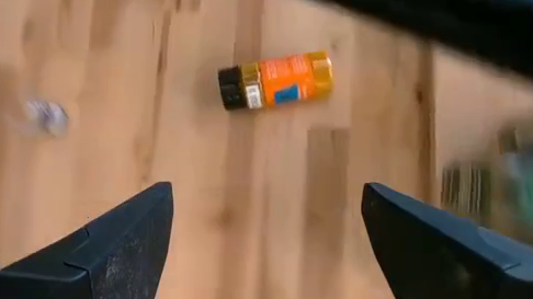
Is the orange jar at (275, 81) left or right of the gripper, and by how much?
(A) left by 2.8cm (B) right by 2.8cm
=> (B)
